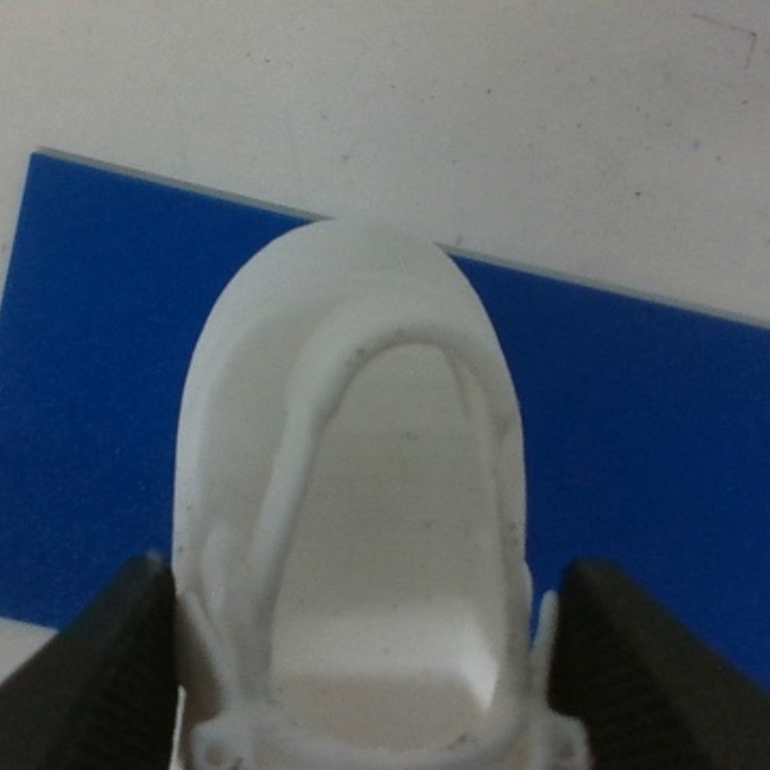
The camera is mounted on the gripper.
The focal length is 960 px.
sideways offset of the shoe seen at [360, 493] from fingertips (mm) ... right 3
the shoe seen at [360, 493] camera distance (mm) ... 151
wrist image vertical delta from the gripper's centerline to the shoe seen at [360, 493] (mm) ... up 4
